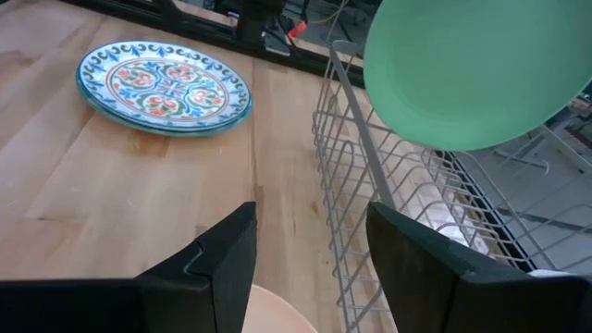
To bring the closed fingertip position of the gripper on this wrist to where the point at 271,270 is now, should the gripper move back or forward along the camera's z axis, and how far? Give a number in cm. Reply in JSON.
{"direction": "forward", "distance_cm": 16.5}

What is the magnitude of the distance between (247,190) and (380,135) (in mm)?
301

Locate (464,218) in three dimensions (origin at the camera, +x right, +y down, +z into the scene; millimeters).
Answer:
(250, 80, 439)

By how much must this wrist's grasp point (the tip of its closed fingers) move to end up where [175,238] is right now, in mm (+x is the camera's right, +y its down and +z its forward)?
(-115, 46, 156)

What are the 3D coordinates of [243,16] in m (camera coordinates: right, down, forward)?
(-0.094, -0.276, 0.559)

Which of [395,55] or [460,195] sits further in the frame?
[460,195]

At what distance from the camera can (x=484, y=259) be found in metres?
0.066

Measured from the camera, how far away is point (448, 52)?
352mm

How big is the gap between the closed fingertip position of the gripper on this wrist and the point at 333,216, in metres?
0.247

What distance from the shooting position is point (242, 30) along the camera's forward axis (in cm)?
57.4

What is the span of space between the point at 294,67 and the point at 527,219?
2.372 metres

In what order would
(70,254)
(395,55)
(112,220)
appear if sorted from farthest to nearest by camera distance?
(395,55)
(112,220)
(70,254)

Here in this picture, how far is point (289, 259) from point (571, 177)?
13.100ft

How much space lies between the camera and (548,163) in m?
3.069

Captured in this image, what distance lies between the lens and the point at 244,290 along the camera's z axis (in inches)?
3.33

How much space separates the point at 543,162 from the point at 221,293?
3.971 metres

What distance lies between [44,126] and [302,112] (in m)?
0.337

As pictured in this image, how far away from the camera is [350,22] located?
4341 millimetres

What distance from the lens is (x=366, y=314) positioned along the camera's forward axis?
274 mm

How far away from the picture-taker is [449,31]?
0.340 metres

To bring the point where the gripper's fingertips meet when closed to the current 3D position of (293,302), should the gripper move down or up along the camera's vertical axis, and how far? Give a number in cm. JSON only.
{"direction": "down", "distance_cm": 10.1}

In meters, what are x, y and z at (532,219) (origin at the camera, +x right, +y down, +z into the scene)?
(1.750, 0.405, 2.187)

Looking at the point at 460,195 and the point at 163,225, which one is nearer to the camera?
the point at 163,225

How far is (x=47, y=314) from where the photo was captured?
3.4cm

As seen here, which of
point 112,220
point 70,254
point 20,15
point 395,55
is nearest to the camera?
point 70,254

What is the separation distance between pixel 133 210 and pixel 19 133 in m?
0.140
